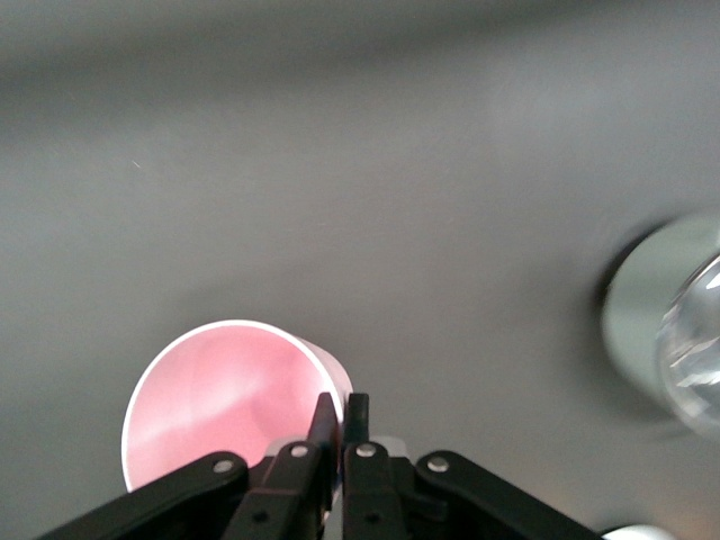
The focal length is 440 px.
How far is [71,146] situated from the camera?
0.546m

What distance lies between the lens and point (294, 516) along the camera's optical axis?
8.9 cm

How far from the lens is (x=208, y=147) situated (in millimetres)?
546

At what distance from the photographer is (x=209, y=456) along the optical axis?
4.52 inches

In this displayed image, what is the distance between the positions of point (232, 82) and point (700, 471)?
85.4cm

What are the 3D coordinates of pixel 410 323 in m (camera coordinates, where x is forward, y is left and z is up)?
(0.595, -0.064, -0.071)

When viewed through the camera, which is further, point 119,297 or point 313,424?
point 119,297

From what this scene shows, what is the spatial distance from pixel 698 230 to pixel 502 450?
0.386 metres

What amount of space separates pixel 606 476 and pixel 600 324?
0.244m

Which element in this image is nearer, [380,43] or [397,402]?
[380,43]

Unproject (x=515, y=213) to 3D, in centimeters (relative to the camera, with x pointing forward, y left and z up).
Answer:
(56.1, -19.7, 7.6)

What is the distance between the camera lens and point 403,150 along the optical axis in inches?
21.43

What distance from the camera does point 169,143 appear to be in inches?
21.45

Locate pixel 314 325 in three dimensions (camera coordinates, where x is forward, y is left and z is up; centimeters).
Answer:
(59.7, 6.6, -7.4)

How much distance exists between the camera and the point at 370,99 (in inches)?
20.91

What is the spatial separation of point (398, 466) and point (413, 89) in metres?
0.496

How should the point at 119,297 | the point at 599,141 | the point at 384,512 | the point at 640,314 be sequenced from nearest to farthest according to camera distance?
the point at 384,512, the point at 640,314, the point at 599,141, the point at 119,297

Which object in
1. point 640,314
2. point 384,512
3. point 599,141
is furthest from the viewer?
point 599,141

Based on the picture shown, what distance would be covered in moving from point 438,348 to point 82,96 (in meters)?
0.559

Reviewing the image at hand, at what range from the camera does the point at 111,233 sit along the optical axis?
0.571 meters

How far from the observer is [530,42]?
515 millimetres

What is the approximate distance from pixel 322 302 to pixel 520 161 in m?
0.313

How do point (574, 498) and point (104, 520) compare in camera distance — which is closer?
point (104, 520)
